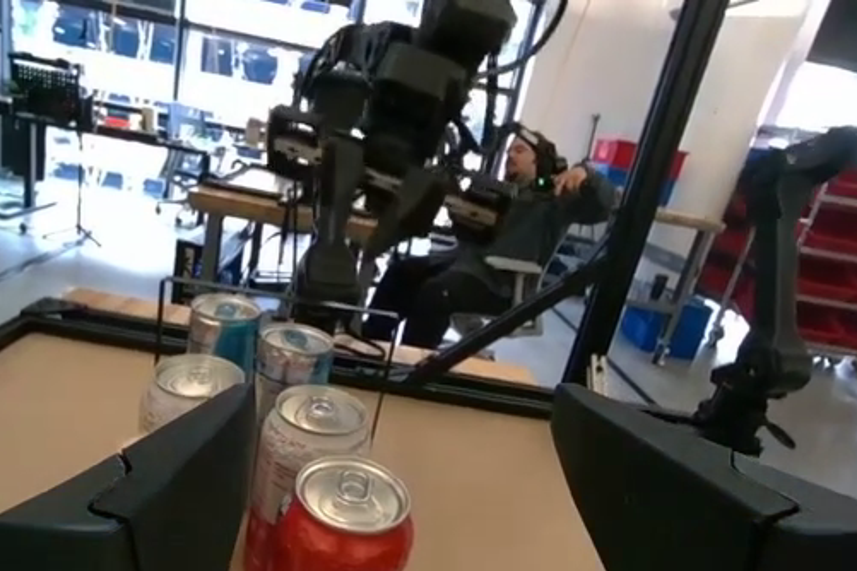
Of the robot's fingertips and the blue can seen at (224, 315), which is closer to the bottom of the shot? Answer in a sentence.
The robot's fingertips are closer to the bottom edge than the blue can seen at (224, 315).

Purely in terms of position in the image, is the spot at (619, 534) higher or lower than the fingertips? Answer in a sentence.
In the image, the spot at (619, 534) appears lower than the fingertips.

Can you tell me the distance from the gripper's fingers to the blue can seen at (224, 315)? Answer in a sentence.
That's about 0.321 metres.

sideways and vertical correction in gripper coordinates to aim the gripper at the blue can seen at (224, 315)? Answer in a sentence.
Move the gripper 0.108 metres left and 0.087 metres down.

